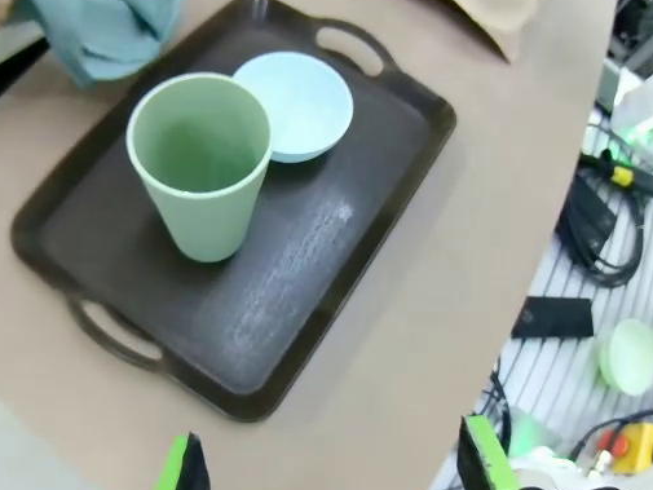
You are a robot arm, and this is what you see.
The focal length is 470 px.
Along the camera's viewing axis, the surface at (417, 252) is forty-five centimetres out.
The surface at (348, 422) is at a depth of thirty-eight centimetres.
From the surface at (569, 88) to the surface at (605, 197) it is twenty-four centimetres.
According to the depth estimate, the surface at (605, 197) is seventy-three centimetres from the camera.
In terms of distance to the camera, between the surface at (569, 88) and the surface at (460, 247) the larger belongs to the surface at (569, 88).
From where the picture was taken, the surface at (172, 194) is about twenty-five centimetres away.
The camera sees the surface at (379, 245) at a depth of forty-one centimetres.
